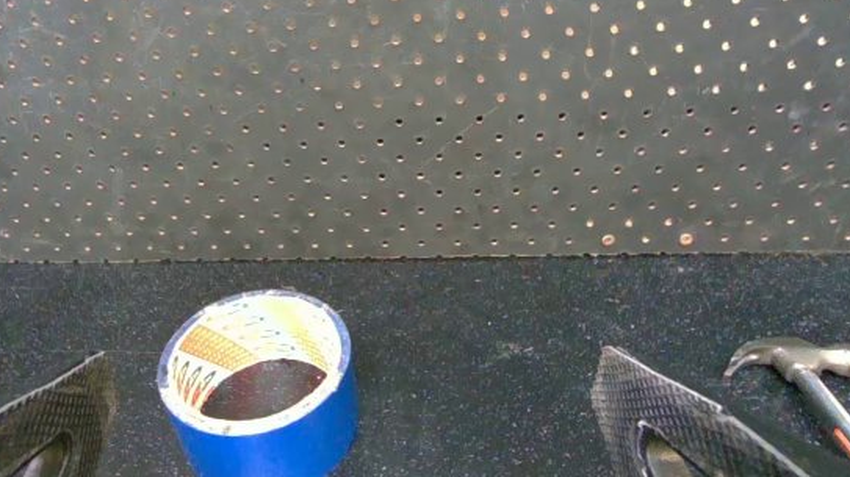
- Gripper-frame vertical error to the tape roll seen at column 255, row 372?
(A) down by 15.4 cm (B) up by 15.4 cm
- (A) down by 15.4 cm
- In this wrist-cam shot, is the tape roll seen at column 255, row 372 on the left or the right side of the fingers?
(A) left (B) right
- (A) left
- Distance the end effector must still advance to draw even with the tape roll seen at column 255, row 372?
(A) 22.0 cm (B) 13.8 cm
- (B) 13.8 cm
